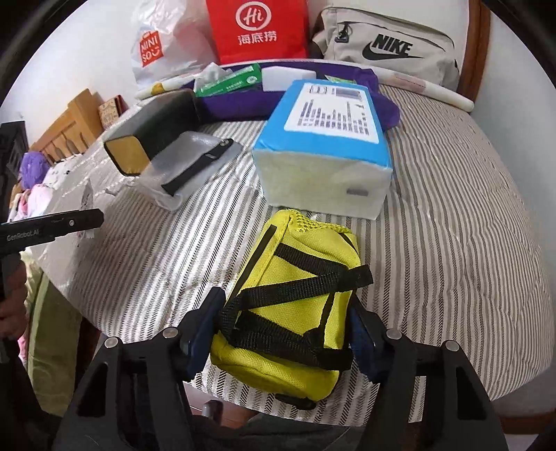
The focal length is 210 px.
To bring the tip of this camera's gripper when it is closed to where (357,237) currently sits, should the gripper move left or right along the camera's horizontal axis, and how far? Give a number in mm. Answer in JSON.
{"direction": "right", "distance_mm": 55}

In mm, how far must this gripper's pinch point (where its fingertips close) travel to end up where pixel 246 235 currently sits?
56

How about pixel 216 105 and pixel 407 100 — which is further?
pixel 407 100

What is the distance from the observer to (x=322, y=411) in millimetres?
95

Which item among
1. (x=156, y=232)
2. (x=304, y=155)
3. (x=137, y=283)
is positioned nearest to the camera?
(x=304, y=155)

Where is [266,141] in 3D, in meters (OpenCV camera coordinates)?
(-0.010, -0.059, 0.125)

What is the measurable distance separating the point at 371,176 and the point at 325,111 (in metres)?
0.066

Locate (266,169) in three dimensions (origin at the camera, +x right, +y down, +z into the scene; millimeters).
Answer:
(-11, -43, 135)

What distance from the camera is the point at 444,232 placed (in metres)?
0.148

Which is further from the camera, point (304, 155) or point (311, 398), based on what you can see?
point (304, 155)

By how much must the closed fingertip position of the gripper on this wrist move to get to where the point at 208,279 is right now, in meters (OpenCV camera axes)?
(-0.054, -0.005, 0.015)

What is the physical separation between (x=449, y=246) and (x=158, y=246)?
0.250 meters

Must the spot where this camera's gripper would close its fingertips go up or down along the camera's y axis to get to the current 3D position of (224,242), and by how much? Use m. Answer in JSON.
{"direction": "up", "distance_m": 0.031}

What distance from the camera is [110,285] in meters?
0.145

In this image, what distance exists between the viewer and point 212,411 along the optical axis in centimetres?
46.9

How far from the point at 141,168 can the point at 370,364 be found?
28.2cm

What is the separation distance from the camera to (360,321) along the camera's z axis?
8.2 centimetres

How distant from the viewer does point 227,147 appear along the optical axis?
214mm

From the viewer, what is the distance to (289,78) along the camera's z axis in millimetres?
227

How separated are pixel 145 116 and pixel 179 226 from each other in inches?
5.95

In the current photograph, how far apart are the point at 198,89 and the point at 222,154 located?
216mm

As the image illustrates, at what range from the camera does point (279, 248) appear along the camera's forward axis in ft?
0.354

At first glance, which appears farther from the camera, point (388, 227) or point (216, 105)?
point (216, 105)

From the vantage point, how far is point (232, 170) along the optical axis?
0.201 m

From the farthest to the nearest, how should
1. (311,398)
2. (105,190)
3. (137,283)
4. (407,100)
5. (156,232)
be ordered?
(407,100) > (105,190) > (156,232) > (137,283) > (311,398)

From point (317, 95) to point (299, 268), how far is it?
0.514ft

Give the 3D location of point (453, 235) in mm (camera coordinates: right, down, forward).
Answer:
(153, 0, 146)
